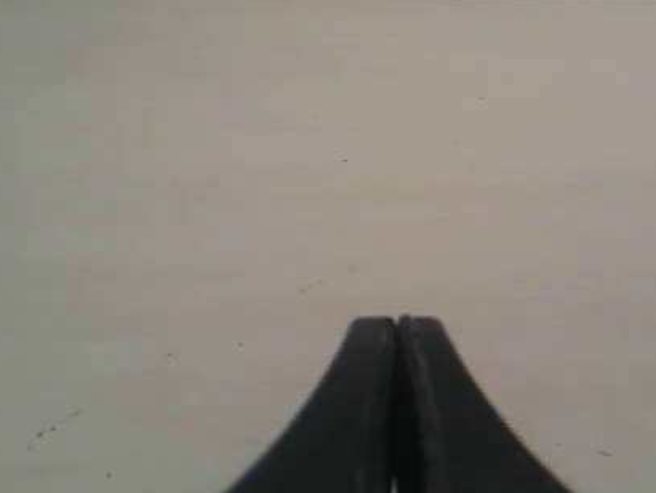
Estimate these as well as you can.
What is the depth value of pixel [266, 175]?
0.468 m
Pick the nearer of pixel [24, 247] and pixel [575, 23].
pixel [24, 247]
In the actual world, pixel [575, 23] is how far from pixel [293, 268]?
0.367 m
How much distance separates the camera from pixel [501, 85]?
0.544 m
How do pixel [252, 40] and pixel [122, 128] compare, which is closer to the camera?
pixel [122, 128]
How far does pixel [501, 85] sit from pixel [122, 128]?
0.258 m
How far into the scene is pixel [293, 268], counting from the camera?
0.403 m
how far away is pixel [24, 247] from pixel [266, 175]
0.133 m
